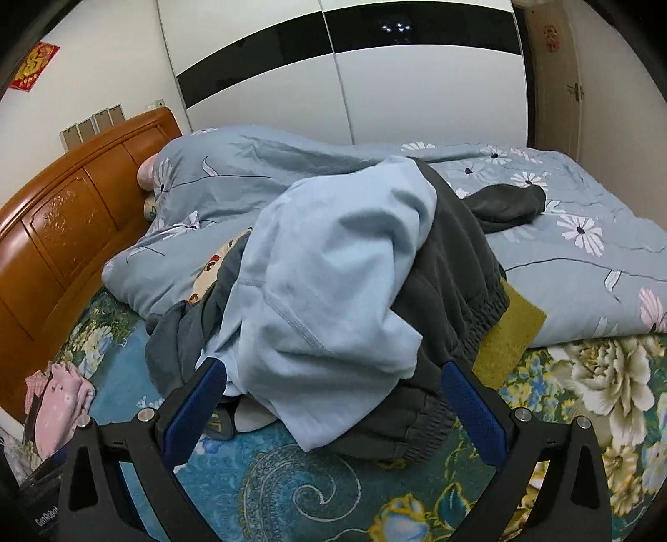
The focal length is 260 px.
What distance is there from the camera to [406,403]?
178 millimetres

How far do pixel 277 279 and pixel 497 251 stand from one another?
37.5 cm

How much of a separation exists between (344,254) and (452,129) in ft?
4.673

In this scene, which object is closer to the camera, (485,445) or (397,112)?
(485,445)

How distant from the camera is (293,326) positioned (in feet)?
0.488

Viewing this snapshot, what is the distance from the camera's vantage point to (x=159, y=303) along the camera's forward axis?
1.630 feet

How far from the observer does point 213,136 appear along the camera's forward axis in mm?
752

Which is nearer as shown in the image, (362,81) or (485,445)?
(485,445)

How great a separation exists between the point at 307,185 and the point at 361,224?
0.236ft

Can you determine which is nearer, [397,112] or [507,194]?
[507,194]

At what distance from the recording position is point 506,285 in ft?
0.943

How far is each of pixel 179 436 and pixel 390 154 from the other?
933 mm

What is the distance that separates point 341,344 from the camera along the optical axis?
0.465ft

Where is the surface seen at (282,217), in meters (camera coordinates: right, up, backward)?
(-0.038, 0.051, -0.186)

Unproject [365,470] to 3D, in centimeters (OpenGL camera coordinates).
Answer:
(3.9, -21.8, -24.0)

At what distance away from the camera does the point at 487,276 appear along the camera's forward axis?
232mm

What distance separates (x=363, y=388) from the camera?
0.171 m

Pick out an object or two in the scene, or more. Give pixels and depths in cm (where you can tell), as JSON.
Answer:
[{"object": "crumpled light blue garment", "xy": [333, 267], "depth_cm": 14.2}, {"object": "mustard cloth", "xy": [512, 329], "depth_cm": 26.2}, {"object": "grey-blue daisy duvet", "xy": [562, 259]}]
